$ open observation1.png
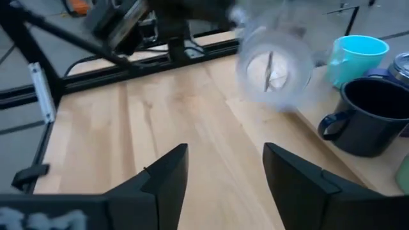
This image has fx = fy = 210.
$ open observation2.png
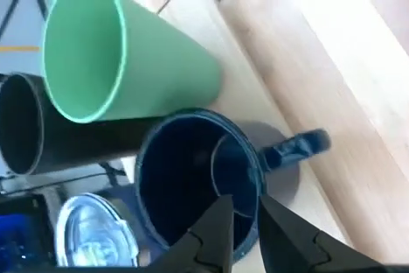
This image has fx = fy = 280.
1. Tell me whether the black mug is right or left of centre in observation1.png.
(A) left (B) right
(B) right
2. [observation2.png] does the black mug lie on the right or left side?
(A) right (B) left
(B) left
